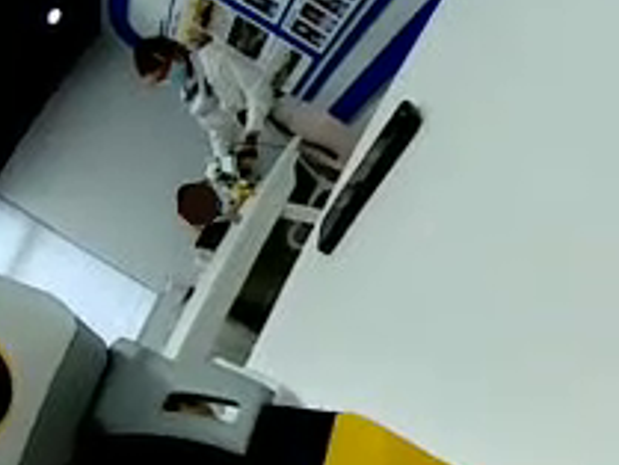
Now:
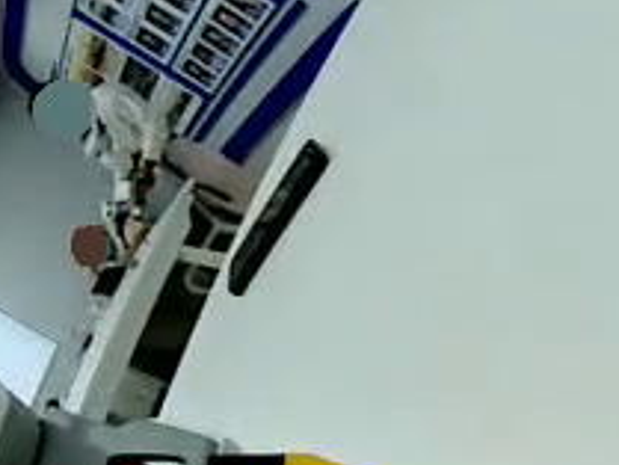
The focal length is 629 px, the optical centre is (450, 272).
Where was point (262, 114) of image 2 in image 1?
[371, 75]
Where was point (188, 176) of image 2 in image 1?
[294, 134]
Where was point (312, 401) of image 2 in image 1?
[384, 363]
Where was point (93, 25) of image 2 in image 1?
out of view
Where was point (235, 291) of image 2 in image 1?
[324, 250]
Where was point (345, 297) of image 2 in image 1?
[425, 259]
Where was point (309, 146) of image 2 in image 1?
[403, 108]
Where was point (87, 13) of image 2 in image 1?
out of view
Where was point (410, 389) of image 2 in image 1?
[475, 357]
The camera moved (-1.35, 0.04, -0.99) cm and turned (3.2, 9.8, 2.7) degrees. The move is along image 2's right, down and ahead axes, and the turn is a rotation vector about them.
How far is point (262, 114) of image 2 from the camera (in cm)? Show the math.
Match in image 1: (371, 75)
Lens distortion: too large to triangulate
Depth by eye: about 320.2 cm
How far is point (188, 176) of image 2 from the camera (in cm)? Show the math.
Match in image 1: (294, 134)
Lens distortion: too large to triangulate
Depth by eye: about 207.4 cm
